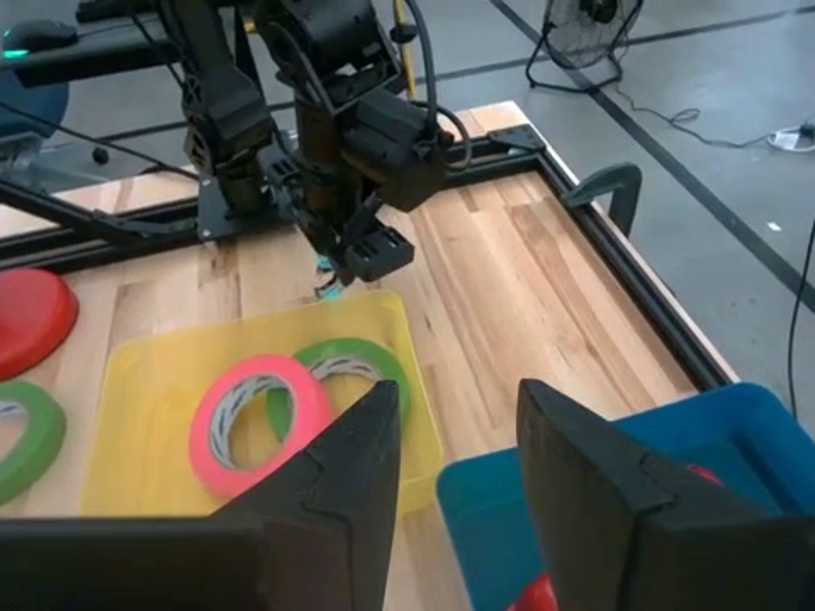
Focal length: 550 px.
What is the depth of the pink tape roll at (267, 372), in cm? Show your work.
Physical size ≈ 11.7 cm
Opposite edges: (191, 466), (311, 374)
Size in pixels = √((311 − 191)² + (466 − 374)²) = 151 px
Distance from the camera = focal length × physical size ÷ size in pixels = 550 × 11.7 ÷ 151 = 42.6 cm
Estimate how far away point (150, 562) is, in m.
0.035
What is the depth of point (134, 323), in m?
0.582
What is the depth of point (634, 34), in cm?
298.1
